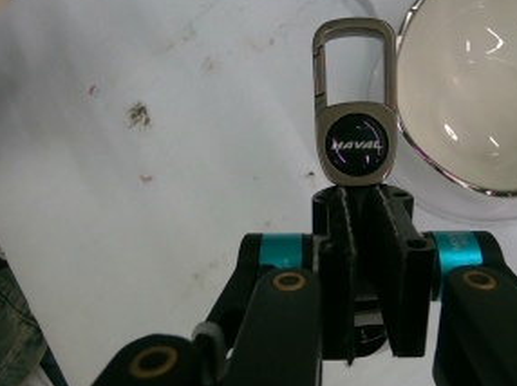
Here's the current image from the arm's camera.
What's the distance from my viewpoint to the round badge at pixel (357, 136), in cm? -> ~12.1 cm.
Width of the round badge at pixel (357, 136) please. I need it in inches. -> ~0.7 in.
